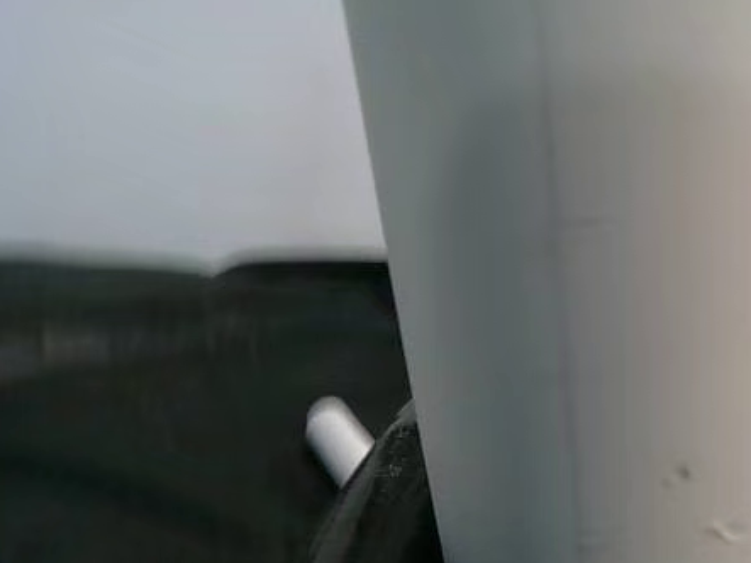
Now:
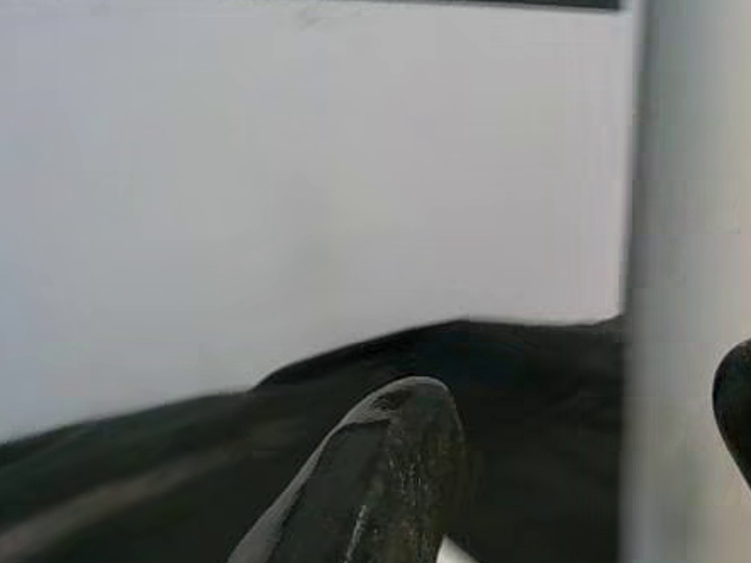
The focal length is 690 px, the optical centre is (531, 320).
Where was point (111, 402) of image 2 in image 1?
[80, 250]
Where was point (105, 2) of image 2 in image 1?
out of view
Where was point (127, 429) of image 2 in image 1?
[89, 283]
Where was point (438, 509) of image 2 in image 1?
on the gripper
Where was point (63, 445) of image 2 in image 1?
[16, 280]
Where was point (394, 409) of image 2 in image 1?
on the gripper
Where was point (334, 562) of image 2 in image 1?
on the gripper
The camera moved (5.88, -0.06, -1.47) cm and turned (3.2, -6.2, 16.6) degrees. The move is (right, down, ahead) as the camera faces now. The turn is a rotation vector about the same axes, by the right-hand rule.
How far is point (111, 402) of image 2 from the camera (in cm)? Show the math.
In image 1: (80, 250)
Lens distortion: small
With the camera's turn undone = (80, 250) rotated by (-3.2, 6.2, -16.6) degrees = (183, 405)
Disparity in x = 183 − 111 = 72 px
Pixels from centre = 183 − 531 = -348 px
Depth = (focal length × move right − pixels from centre × move ahead) / disparity = (690 × 5.88 − (-348) × (-1.47)) / 72 = (4057.2 − 511.56) / 72 = 3545.64 / 72 = 49.2 cm
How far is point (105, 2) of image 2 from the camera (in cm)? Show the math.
In image 1: out of view, so can't triangulate
Estimated depth ≈ 44.0 cm
